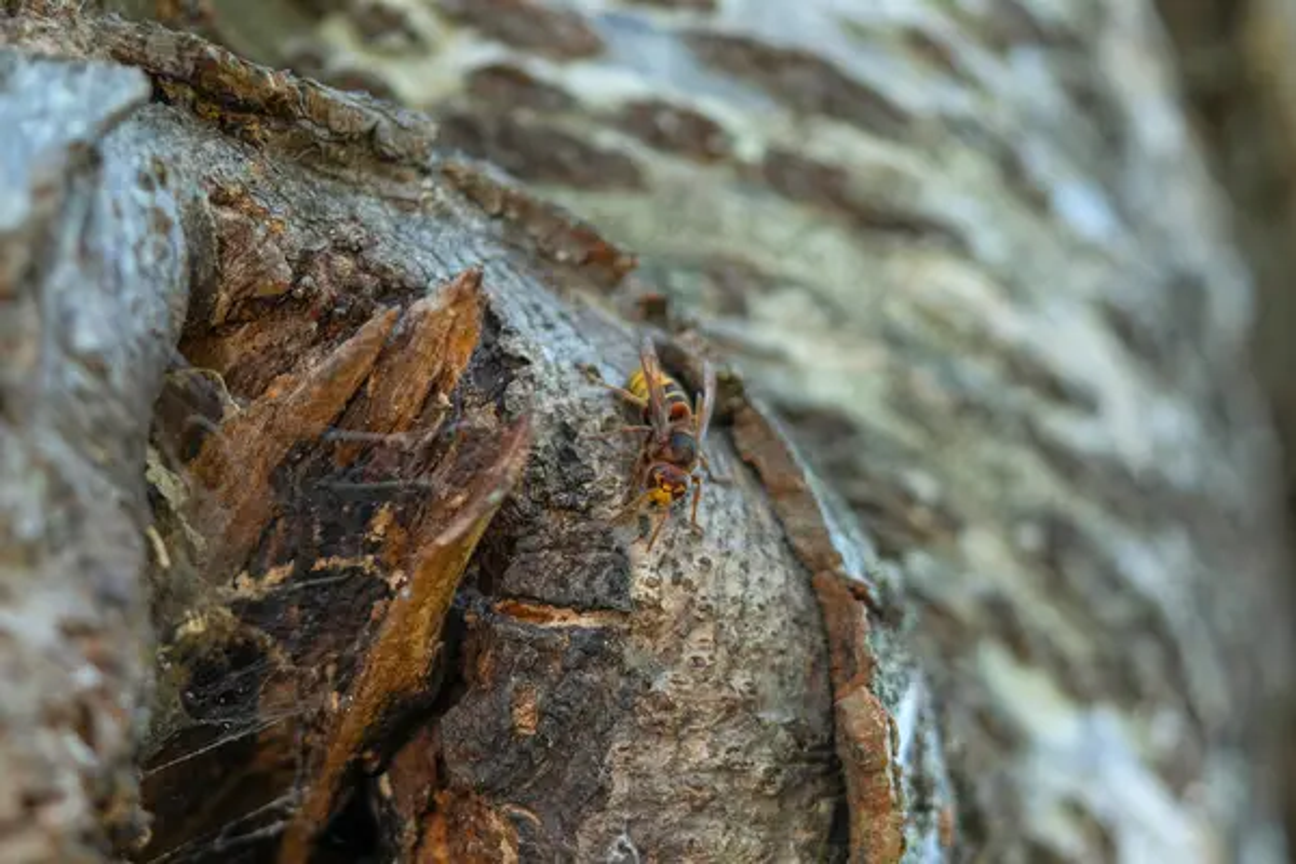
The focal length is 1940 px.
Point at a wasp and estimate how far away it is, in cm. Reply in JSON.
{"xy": [666, 437], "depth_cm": 26.5}
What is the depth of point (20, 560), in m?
0.211
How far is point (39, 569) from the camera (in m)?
0.213
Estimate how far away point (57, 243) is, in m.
0.221
